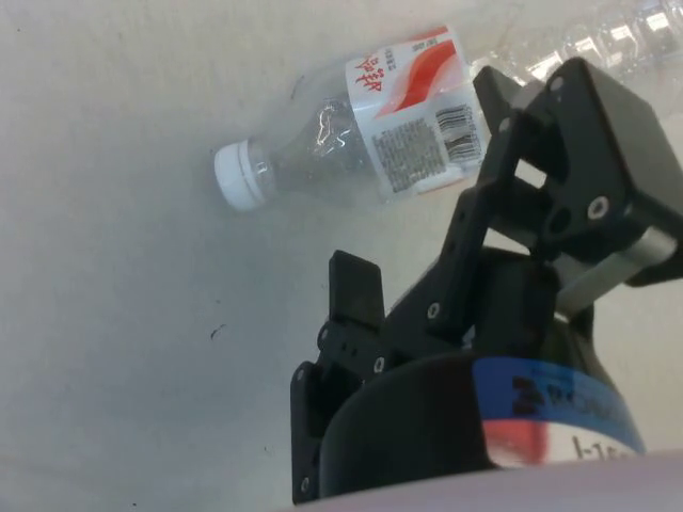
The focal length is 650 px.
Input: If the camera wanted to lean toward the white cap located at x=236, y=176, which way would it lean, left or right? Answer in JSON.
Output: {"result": "left"}
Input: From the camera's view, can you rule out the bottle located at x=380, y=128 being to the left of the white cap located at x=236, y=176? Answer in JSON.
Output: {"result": "yes"}
